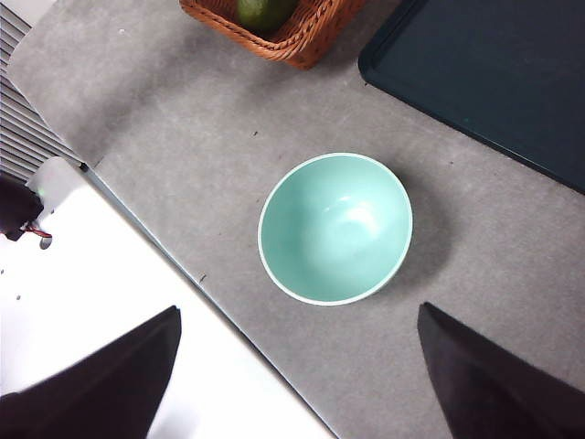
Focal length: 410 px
remaining gripper advance to the teal bowl at (334,228)? Report lengths in centimetres. Reply in plain English.
Approx. 23.0 cm.

How far left or right of the fingertips is the teal bowl at (334,228)? Report lengths in centimetres. Reply in plain English.
It's 3.0 cm to the right.

